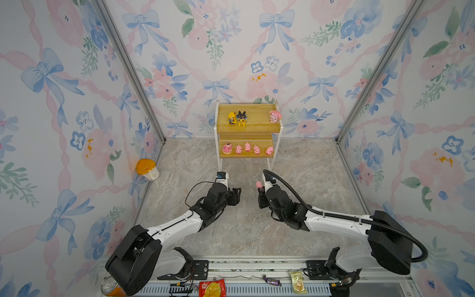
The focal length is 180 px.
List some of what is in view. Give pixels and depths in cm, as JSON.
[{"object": "black yellow duck toy", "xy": [242, 118], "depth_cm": 77.9}, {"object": "yellow bear toy", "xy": [232, 118], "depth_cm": 80.2}, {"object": "pink pig toy lying", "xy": [256, 150], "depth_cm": 93.0}, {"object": "pink bear toy on cookie", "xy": [227, 148], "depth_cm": 92.7}, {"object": "pink toy with blue bow", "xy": [275, 115], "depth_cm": 78.8}, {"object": "wooden two-tier shelf", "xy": [251, 131], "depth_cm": 80.3}]
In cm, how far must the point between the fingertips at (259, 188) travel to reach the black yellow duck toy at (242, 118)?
32.5
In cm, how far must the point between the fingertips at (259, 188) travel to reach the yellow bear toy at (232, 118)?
33.8
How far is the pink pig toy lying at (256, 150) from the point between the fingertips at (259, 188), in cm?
19.5
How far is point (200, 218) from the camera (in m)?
0.599
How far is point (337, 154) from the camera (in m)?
1.159
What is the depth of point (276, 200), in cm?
62.7
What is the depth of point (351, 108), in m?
1.083
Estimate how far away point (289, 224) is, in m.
0.621
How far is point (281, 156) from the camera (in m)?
1.143
